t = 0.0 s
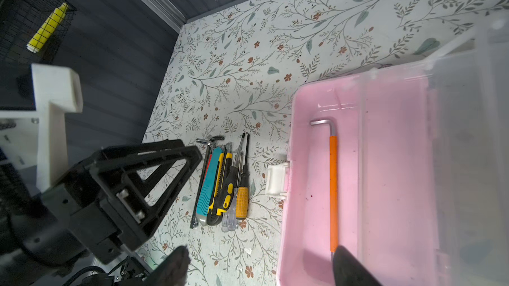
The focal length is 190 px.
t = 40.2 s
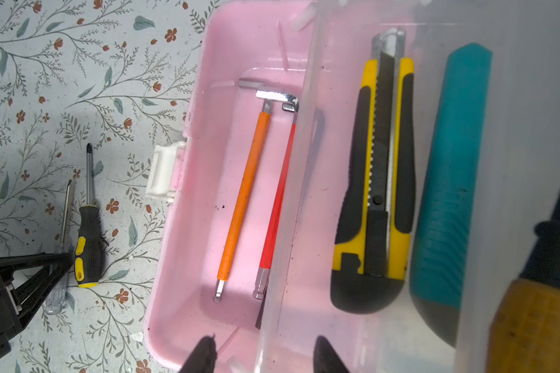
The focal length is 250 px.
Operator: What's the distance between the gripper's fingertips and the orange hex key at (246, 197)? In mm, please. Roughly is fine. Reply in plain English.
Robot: Roughly 161 mm.
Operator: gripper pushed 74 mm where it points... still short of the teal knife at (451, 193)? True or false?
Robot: False.
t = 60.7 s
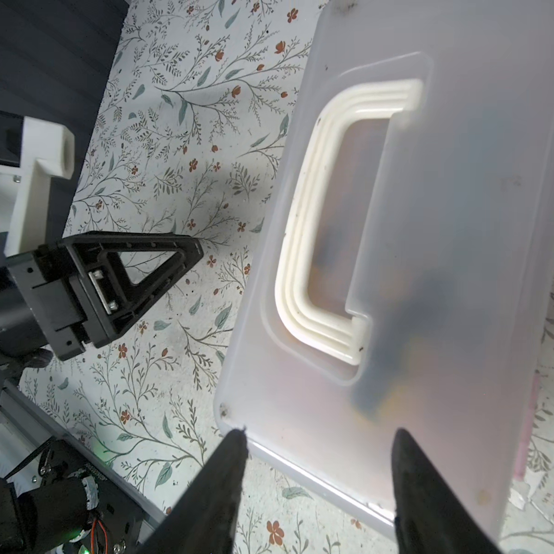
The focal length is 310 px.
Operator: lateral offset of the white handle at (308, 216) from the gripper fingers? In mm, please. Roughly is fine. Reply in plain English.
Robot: Close to 3 mm left.
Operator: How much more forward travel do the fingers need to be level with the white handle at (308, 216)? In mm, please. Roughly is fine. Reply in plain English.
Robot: The white handle at (308, 216): 90 mm.
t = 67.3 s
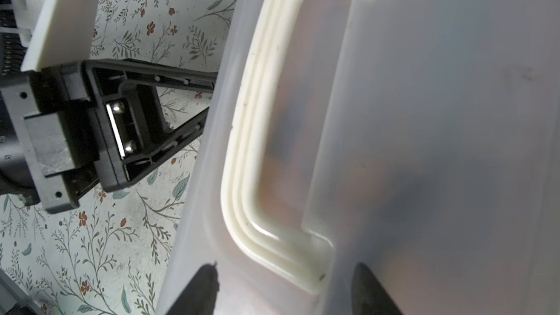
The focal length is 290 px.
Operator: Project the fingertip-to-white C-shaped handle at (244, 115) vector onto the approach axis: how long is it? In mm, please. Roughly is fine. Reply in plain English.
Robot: 52 mm.
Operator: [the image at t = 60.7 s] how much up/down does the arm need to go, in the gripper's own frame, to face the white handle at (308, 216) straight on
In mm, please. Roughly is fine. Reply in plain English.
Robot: Roughly 40 mm up.
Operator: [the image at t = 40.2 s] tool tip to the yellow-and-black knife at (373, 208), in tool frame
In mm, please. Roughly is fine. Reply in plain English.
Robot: 62 mm right, 26 mm up and 61 mm forward in the gripper frame.
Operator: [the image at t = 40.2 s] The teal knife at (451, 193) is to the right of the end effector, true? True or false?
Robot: True.
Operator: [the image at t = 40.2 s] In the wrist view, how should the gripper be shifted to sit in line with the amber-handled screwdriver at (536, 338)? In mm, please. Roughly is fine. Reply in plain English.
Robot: 94 mm right and 12 mm up.
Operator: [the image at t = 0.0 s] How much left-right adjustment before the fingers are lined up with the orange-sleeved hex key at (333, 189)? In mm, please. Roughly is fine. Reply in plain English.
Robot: Looks like 110 mm right.
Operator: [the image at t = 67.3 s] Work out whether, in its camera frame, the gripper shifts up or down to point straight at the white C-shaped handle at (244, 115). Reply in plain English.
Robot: Head up to aim at the white C-shaped handle at (244, 115).
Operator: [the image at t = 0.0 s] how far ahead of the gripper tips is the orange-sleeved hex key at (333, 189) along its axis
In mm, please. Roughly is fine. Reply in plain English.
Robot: Roughly 163 mm.
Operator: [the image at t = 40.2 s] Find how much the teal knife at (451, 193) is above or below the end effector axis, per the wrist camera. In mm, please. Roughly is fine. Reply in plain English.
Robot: Moving 35 mm up aligns it.
